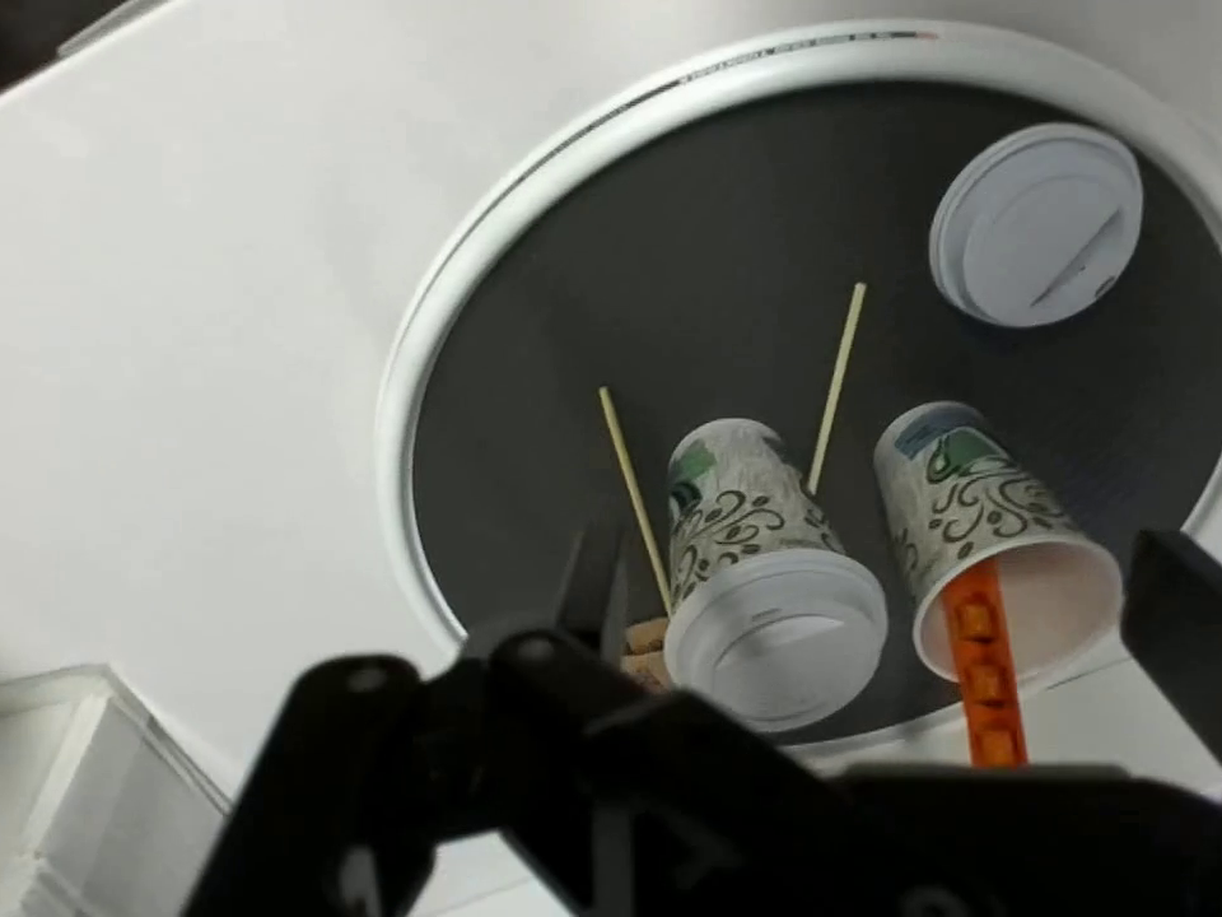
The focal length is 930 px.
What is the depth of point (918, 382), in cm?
44.3
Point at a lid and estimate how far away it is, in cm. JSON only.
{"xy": [1032, 233], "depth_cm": 39.5}
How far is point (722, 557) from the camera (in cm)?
36.8
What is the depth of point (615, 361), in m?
0.415
